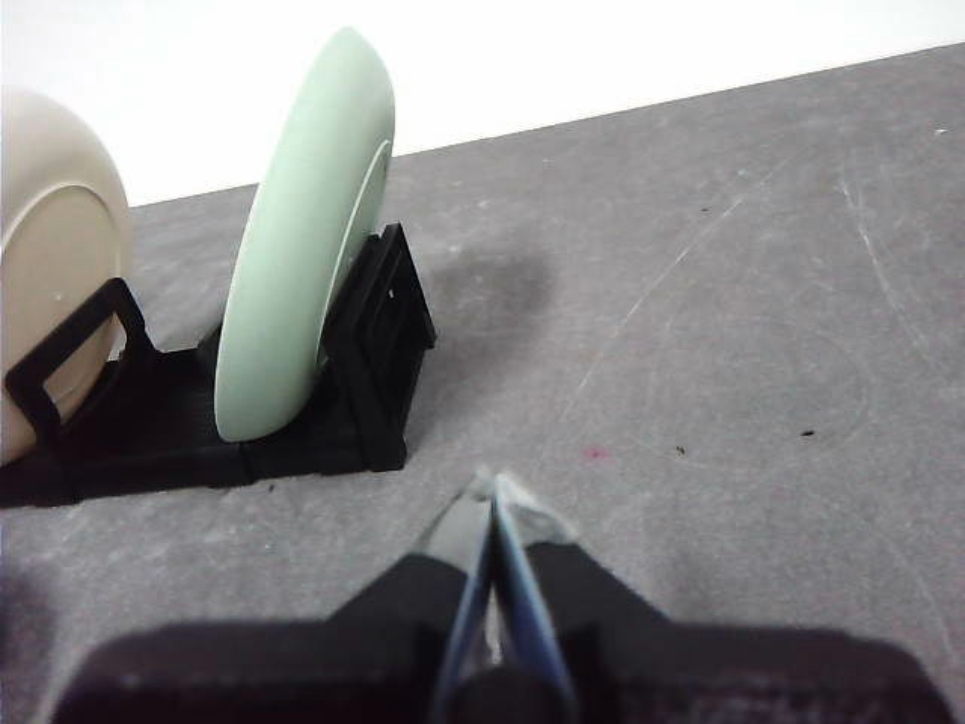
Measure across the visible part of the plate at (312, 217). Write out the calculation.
True size ≈ 17.8 cm
Opposite edges: (230, 441), (373, 50)
Apparent size = √((373 - 230)² + (441 - 50)²) = 416 px
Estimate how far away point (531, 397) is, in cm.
35.2
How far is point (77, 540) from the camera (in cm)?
33.5
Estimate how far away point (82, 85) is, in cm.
73.7
